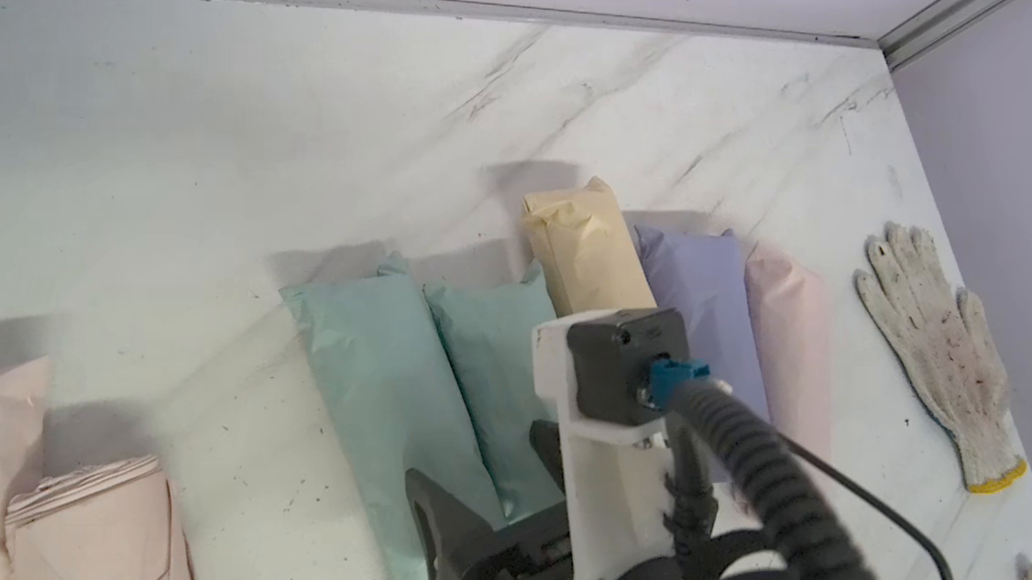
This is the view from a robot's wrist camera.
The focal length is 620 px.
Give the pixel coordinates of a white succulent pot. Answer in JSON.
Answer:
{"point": null}
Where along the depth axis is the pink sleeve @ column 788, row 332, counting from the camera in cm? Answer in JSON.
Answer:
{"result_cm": 42.8}
